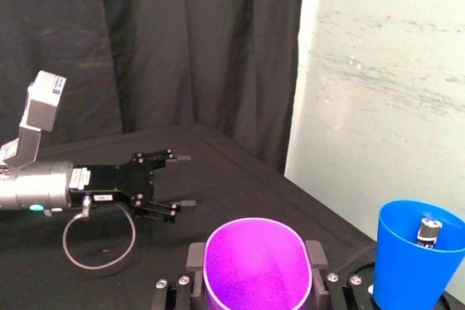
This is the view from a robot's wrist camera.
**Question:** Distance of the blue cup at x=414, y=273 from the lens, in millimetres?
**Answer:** 229 mm, roughly.

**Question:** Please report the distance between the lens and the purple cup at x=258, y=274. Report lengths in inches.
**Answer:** Approximately 6.8 in.

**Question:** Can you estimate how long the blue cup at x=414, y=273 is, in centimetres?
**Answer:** Best guess, 9.4 cm.

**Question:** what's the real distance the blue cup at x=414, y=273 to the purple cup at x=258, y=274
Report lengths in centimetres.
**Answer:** About 13.1 cm apart.

